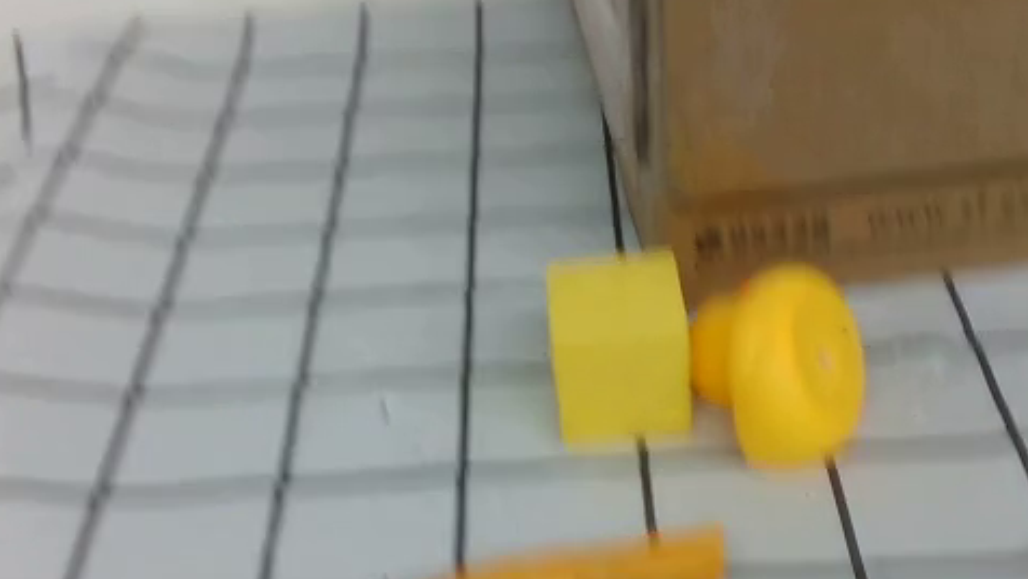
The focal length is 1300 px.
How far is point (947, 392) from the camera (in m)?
0.358
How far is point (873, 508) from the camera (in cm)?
32.7
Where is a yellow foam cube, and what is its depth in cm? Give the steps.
Location: (618, 322)
Opposite edges: (611, 258), (628, 434)
Size in the image = sqrt((628 - 611)**2 + (434 - 258)**2) = 177 px
Real size ~ 4.8 cm
Distance from the camera = focal length * real size / size in the image = 1300 * 4.8 / 177 = 35.3 cm
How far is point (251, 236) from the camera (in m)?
0.437
